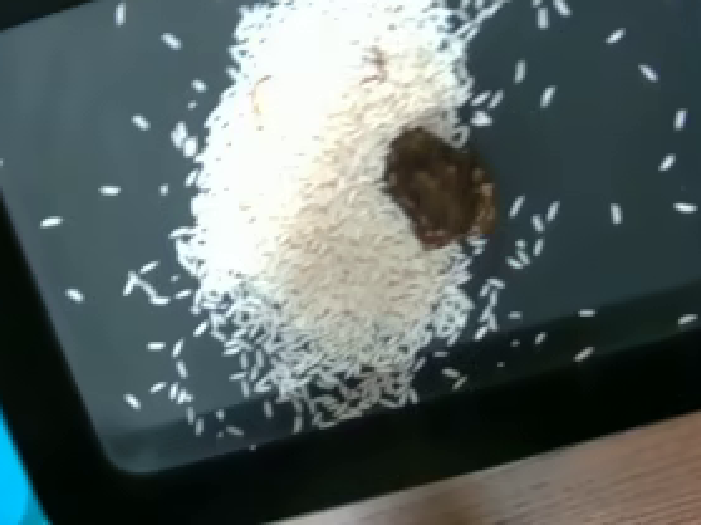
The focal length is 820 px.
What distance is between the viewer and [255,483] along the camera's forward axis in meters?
0.292

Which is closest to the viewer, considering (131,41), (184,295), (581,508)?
(131,41)

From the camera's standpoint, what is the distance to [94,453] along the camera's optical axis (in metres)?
0.297

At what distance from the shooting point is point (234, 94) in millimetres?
269

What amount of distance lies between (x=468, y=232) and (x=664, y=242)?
0.075 metres

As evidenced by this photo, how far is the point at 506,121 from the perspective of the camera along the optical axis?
0.276 m

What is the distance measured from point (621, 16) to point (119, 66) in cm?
16.5

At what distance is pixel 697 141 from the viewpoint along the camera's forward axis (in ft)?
0.925

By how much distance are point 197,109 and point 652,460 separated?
213mm

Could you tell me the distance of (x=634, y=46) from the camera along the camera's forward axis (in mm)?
273

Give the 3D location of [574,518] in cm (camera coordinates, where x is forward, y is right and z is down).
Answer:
(31.9, 8.7, 10.0)

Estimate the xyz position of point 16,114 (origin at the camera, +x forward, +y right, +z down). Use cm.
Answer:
(26.9, -11.2, -5.0)

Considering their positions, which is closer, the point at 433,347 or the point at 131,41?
the point at 131,41

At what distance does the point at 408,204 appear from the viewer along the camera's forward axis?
264mm

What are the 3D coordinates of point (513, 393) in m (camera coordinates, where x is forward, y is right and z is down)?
(0.298, 0.059, 0.047)

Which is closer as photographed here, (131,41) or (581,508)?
(131,41)

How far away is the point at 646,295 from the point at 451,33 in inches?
4.55

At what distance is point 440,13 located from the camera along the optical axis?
26.7cm

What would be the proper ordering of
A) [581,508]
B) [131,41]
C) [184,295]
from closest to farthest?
[131,41]
[184,295]
[581,508]

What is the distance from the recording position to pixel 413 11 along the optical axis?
26.6 centimetres

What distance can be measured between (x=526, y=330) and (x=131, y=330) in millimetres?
141

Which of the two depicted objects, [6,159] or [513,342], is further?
[513,342]

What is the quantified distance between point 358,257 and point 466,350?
54 mm
